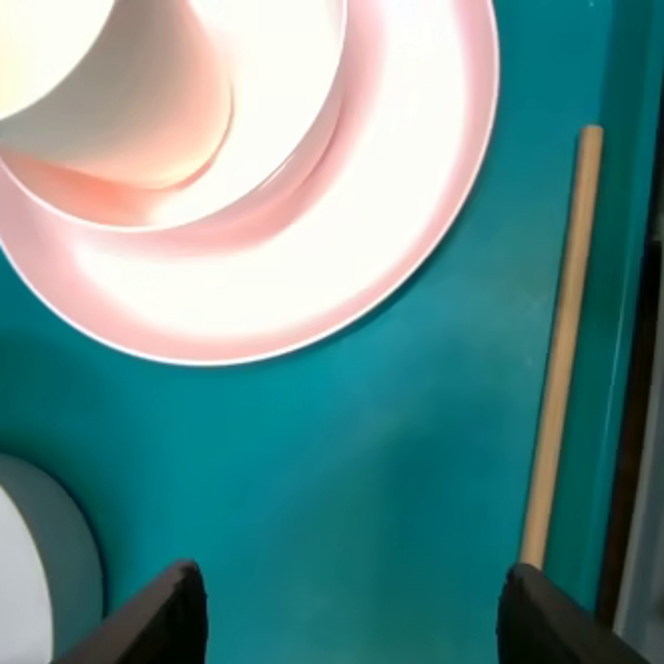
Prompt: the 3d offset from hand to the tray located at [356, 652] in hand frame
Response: Right by 0.2cm, down by 11.0cm and forward by 8.6cm

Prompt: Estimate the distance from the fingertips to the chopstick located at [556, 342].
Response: About 13.8cm

